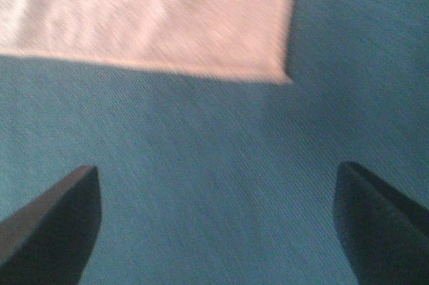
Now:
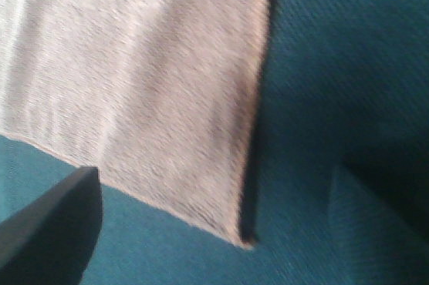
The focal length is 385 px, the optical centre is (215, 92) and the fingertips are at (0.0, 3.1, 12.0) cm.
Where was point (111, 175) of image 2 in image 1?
[157, 55]
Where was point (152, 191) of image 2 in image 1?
[200, 57]
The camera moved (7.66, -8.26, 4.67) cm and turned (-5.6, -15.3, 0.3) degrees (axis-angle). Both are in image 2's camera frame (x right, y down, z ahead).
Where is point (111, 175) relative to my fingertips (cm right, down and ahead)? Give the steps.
Same point in image 1: (157, 55)
Lens distortion: small
With the camera's turn undone = (157, 55) rotated by (5.6, 15.3, -0.3) degrees = (260, 17)
Shift in y = 17 − 175 = -158 px
Pixels from centre = 17 − 92 = -75 px
Depth = (focal length × move down − pixels from centre × move ahead) / shift = (385 × (-8.26) − (-75) × 4.67) / (-158) = (-3180.1 − (-350.25)) / (-158) = -2829.85 / (-158) = 17.9 cm
Right of the camera = (x − centre x) × depth / focal length = (111 − 215) × 17.9 / 385 = -4.8 cm
Down from the camera = (y − centre y) × depth / focal length = (175 − 92) × 17.9 / 385 = 3.9 cm
From the fingertips = (right, down, depth) − fingertips = (-4.8, 3.9, 17.9) − (0.0, 3.1, 12.0) = (-4.8, 0.8, 5.9) cm
Is that point where the fingertips would close? no
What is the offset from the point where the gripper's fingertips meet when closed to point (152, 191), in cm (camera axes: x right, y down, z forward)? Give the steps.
Same point in image 1: (200, 57)
Lens distortion: small
With the camera's turn undone = (200, 57) rotated by (5.6, 15.3, -0.3) degrees = (305, 17)
Shift in y = 17 − 191 = -174 px
Pixels from centre = 17 − 92 = -75 px
Depth = (focal length × move down − pixels from centre × move ahead) / shift = (385 × (-8.26) − (-75) × 4.67) / (-174) = (-3180.1 − (-350.25)) / (-174) = -2829.85 / (-174) = 16.3 cm
Right of the camera = (x − centre x) × depth / focal length = (152 − 215) × 16.3 / 385 = -2.7 cm
Down from the camera = (y − centre y) × depth / focal length = (191 − 92) × 16.3 / 385 = 4.2 cm
From the fingertips = (right, down, depth) − fingertips = (-2.7, 4.2, 16.3) − (0.0, 3.1, 12.0) = (-2.7, 1.1, 4.3) cm
Is that point where the fingertips would close? no
